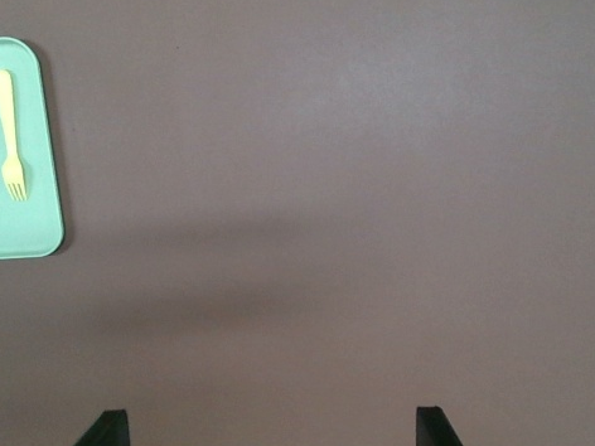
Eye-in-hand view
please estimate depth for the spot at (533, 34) 57.5 cm
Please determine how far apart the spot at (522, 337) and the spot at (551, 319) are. 4.4 cm
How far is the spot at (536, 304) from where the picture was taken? 62.8 cm
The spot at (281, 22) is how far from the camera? 58.1 cm
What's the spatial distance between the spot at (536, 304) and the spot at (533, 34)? 33.6 cm
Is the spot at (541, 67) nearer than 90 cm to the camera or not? Yes
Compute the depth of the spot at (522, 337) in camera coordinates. 63.7 cm
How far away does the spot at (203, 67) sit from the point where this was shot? 59.1 cm
